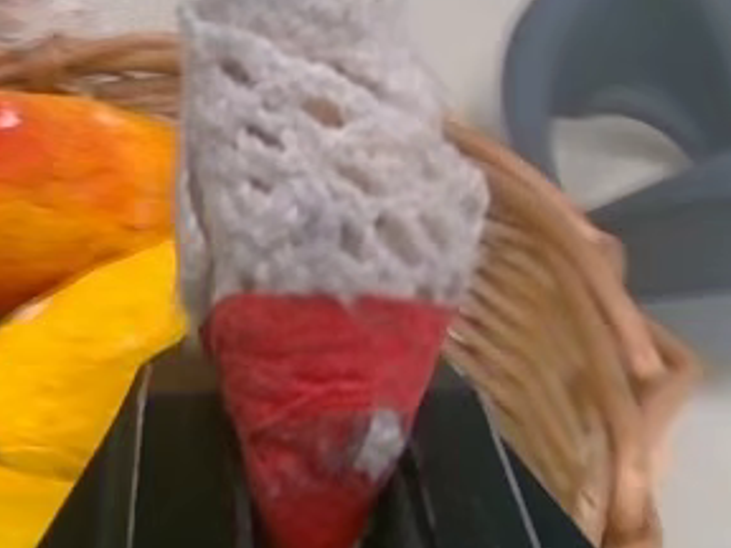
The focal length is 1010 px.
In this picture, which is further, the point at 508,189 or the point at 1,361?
the point at 508,189

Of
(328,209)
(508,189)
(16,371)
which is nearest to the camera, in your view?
(328,209)

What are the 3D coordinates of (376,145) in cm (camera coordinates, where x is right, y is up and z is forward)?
(0.1, 0.8, 6.5)

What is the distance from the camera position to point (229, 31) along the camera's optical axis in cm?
6.6

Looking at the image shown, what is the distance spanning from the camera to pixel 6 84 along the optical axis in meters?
0.247

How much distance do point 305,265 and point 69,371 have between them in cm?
11.7

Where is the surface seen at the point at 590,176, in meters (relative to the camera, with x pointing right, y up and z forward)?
(0.087, 0.038, 0.414)

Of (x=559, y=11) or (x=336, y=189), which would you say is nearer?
(x=336, y=189)

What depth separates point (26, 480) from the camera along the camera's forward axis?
6.22 inches

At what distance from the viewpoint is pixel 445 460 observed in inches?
2.68

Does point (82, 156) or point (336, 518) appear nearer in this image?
point (336, 518)

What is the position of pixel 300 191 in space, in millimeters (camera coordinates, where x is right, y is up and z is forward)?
(-4, 5, 64)

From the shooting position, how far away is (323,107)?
6.5 centimetres

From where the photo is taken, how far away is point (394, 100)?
67mm

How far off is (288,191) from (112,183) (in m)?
0.148

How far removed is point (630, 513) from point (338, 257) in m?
0.126

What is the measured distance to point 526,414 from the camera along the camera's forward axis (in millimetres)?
227

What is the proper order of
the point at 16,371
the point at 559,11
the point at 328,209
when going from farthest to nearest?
the point at 559,11 → the point at 16,371 → the point at 328,209

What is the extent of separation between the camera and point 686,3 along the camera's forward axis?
0.399 metres

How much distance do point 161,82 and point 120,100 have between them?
0.012 metres

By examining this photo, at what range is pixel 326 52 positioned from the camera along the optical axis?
0.219 ft
